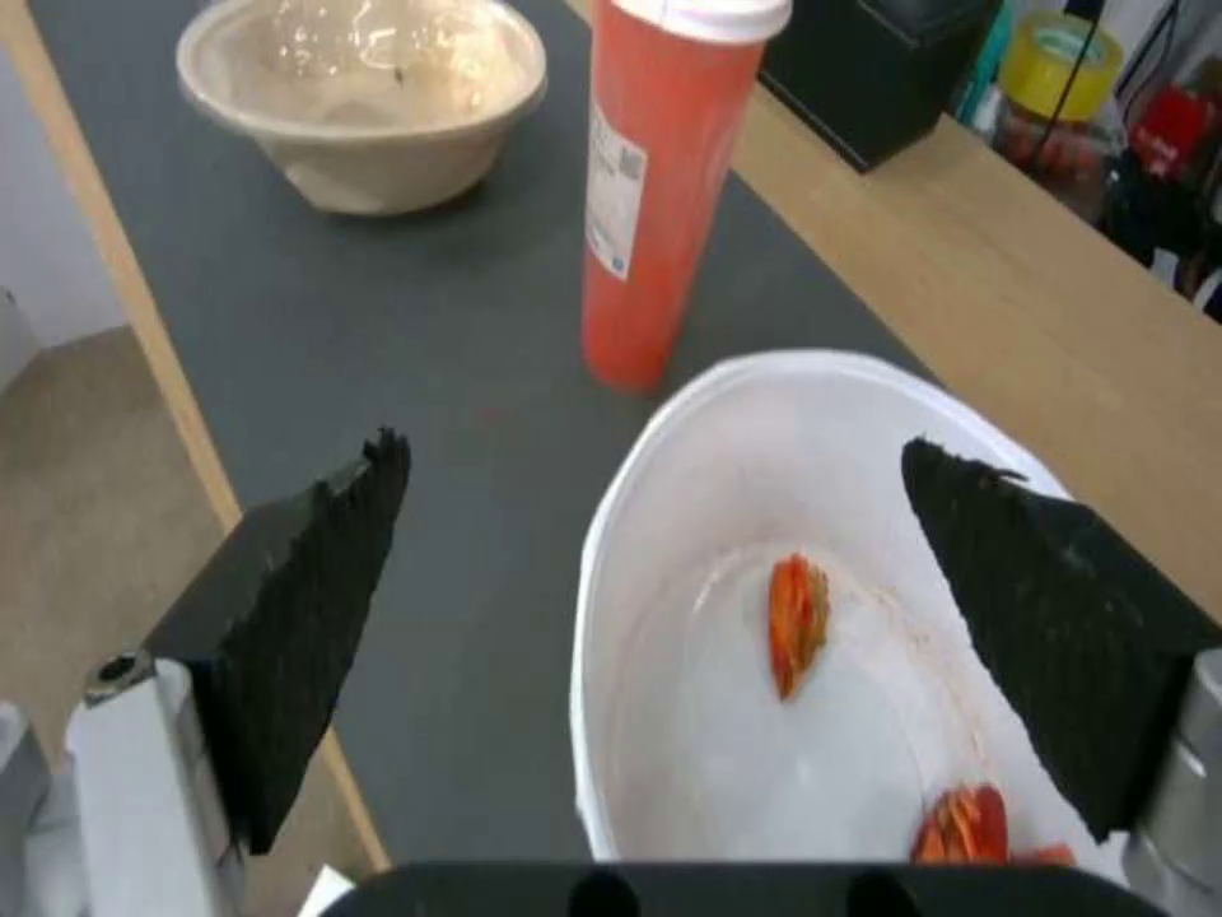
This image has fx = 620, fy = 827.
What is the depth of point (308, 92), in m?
0.404
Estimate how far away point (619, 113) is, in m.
0.270
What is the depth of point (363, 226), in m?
0.413
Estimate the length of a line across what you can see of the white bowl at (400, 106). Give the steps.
Physical size ≈ 18.6 cm
Edge pixels: (199, 106), (532, 106)
Size in the image = 532 − 199 = 333 px
